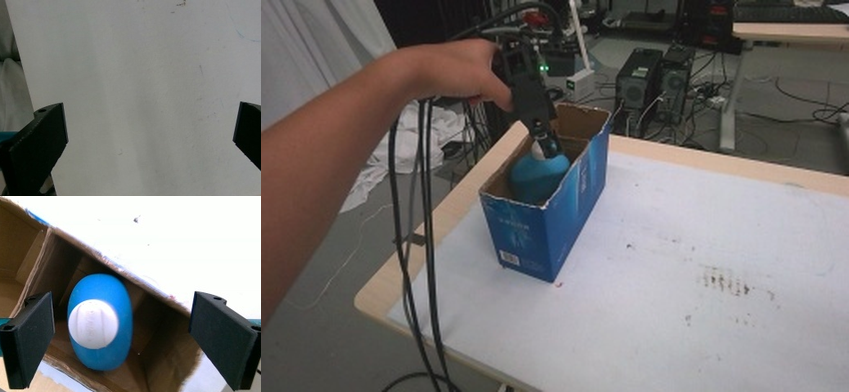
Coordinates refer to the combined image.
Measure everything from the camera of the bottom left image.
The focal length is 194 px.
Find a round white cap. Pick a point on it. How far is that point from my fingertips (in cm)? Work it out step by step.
Where the fingertips would meet: pixel (122, 310), depth ≈ 11.2 cm
Round white cap: pixel (93, 323), depth ≈ 12.1 cm
Forward = object depth − fingertip depth = 12.1 − 11.2 = 0.9 cm
Right of the fingertips ≈ -1.8 cm
Down from the fingertips ≈ 0.9 cm
Distance = √(forward² + right² + down²) = √(0.9² + (-1.8)² + 0.9²) = 2.2 cm
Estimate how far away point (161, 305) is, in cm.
30.3
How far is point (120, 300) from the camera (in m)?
0.144
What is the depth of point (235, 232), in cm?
28.8
